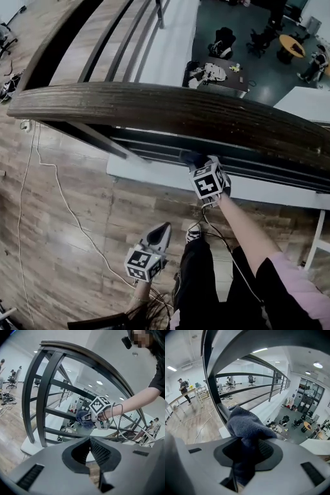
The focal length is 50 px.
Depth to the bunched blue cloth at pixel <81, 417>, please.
32.0 centimeters
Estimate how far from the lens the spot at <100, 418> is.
24.0 centimeters
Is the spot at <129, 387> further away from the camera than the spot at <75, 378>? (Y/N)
N
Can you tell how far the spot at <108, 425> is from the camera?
23.2 centimeters
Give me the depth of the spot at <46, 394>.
25.5 centimeters
